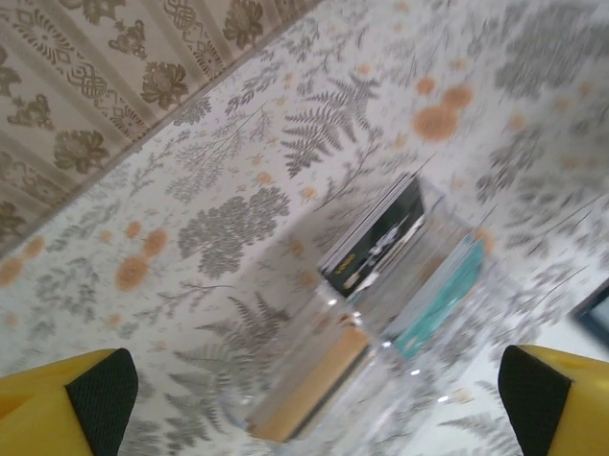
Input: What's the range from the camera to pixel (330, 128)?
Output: 42.9 cm
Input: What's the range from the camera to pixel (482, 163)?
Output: 36.1 cm
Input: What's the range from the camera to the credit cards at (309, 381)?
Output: 23.0 cm
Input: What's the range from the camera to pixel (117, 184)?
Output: 47.8 cm
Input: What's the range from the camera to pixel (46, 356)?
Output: 39.4 cm
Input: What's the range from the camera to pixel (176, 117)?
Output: 50.6 cm
